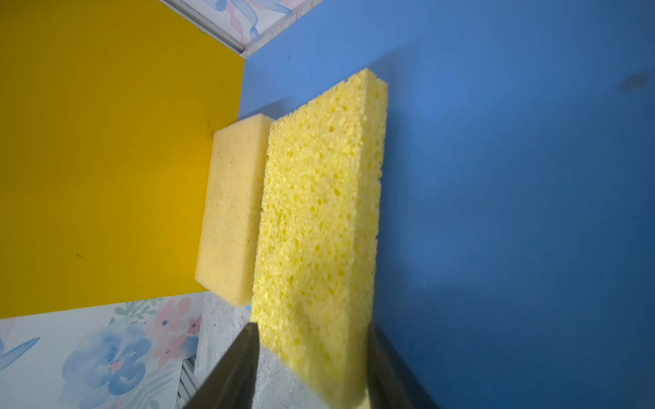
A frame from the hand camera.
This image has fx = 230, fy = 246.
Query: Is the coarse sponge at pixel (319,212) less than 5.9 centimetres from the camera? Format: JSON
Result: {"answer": false}
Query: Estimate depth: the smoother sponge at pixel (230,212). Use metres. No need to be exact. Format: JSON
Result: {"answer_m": 0.16}
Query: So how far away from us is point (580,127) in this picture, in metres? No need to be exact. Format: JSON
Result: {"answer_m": 0.07}
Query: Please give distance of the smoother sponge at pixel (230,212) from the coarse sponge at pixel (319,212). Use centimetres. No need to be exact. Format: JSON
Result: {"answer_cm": 8}
